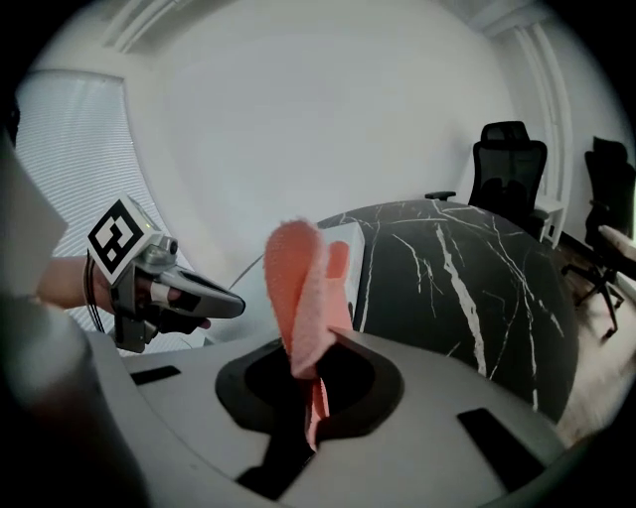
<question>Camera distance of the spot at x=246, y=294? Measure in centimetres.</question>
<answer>24.7 centimetres</answer>
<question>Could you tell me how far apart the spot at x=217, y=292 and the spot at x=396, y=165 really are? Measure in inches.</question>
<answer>41.1 inches</answer>
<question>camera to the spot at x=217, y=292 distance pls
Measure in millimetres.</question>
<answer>152 millimetres</answer>
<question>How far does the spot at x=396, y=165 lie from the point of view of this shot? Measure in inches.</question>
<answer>30.8 inches</answer>
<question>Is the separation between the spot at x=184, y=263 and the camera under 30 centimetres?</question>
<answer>no</answer>
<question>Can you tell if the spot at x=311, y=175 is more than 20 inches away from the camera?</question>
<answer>yes</answer>
